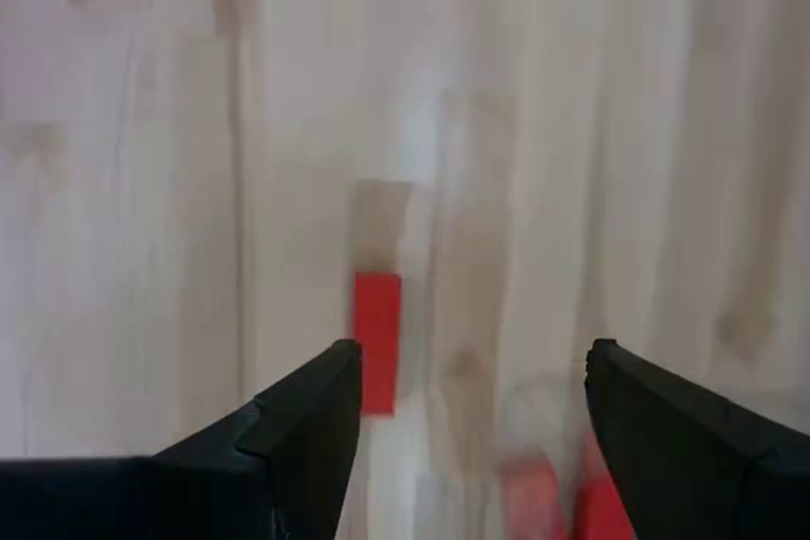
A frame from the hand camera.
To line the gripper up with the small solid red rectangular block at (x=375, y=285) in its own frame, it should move 1.6 in left and 1.4 in down.
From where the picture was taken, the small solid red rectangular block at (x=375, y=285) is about 10.0 in away.
